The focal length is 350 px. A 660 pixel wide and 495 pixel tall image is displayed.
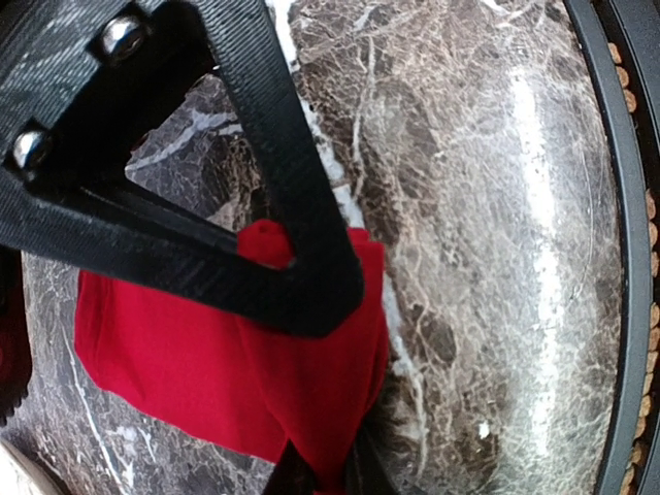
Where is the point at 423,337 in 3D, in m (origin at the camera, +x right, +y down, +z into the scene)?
(0.029, 0.025, 0.095)

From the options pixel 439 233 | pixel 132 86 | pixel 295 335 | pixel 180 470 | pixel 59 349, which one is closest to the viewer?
pixel 132 86

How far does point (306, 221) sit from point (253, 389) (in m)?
0.071

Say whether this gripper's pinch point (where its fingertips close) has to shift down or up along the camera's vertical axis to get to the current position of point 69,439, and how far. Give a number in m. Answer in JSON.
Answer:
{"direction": "down", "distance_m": 0.068}

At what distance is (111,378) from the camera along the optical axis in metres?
0.132

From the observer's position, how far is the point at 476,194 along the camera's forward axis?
0.296 ft

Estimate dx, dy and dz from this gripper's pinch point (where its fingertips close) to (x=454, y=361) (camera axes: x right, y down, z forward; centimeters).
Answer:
(3.5, -2.0, 0.1)

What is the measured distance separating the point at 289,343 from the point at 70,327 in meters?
0.151

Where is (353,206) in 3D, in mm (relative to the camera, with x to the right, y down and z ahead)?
(9, -12, 102)

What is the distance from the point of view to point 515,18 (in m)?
0.084

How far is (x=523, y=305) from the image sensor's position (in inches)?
3.36

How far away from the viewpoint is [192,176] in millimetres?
123

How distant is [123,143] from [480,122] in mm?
94

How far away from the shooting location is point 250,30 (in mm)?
46

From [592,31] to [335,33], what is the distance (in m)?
0.087

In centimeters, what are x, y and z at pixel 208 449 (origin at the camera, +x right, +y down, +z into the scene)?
(-4.5, 7.9, 12.1)

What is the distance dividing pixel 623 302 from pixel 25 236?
0.449 ft

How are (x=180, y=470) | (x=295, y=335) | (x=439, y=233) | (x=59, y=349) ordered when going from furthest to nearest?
1. (x=59, y=349)
2. (x=180, y=470)
3. (x=439, y=233)
4. (x=295, y=335)

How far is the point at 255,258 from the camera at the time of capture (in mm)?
66

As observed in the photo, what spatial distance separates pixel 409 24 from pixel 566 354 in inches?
4.37

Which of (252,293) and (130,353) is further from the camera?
(130,353)

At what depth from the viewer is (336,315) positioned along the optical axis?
71mm

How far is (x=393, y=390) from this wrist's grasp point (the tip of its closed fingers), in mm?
23

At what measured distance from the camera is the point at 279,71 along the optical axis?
51 mm

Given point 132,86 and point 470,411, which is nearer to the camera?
point 132,86

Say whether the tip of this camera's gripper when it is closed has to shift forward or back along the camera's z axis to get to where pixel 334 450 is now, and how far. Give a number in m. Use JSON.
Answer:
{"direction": "back", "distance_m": 0.018}

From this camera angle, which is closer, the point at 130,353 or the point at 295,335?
the point at 295,335
